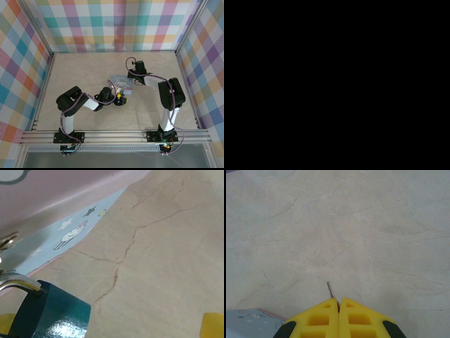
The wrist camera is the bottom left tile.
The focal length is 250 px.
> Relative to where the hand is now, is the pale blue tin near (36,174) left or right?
Left, no doubt.
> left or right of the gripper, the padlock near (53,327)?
left
